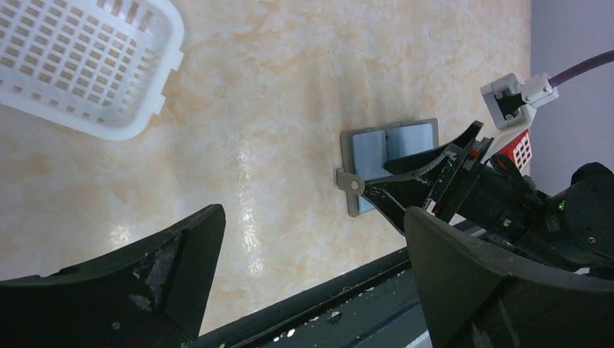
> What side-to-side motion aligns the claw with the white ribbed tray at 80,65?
16.5 cm to the left
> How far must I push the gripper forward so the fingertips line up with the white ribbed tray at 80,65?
about 11.8 cm
